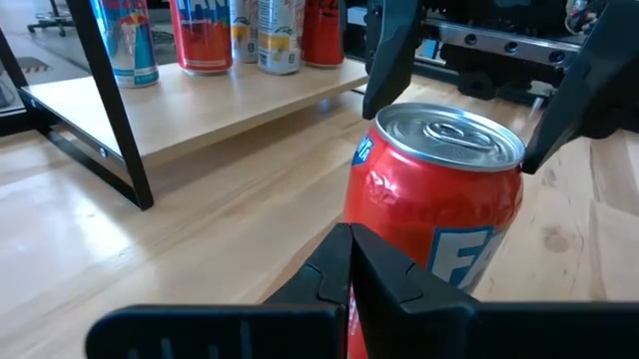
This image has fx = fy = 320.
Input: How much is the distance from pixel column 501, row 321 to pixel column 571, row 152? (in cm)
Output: roughly 49.4 cm
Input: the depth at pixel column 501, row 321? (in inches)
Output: roughly 1.4 in
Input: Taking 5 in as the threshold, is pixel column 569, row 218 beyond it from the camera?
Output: yes
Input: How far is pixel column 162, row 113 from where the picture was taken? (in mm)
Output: roughly 291 mm
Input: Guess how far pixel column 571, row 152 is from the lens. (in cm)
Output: roughly 41.8 cm
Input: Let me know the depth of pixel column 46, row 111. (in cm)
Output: roughly 28.2 cm
